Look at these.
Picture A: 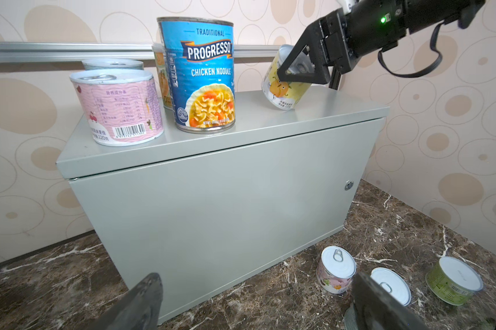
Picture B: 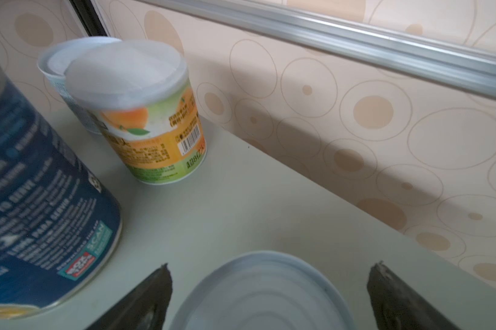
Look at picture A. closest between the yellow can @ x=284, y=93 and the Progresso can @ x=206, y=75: Progresso can
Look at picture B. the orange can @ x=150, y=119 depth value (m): 0.136
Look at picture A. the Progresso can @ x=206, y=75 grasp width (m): 0.075
